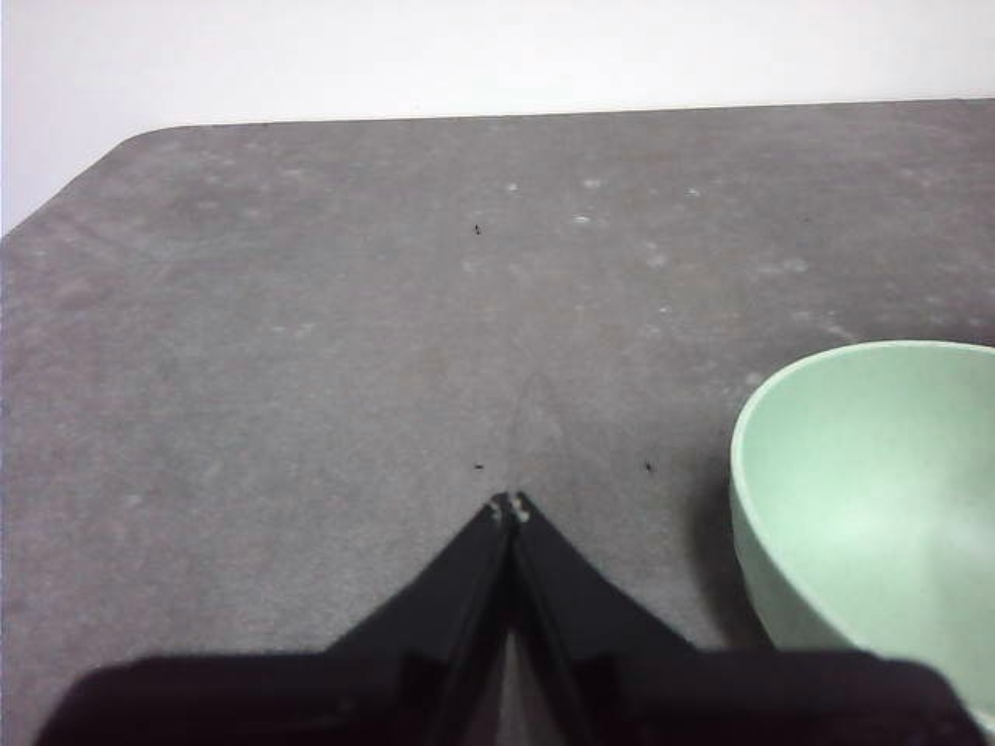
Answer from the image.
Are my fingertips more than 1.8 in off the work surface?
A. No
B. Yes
B. Yes
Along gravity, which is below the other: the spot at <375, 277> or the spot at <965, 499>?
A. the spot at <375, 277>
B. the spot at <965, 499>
A. the spot at <375, 277>
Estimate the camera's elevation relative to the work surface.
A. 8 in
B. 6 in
A. 8 in
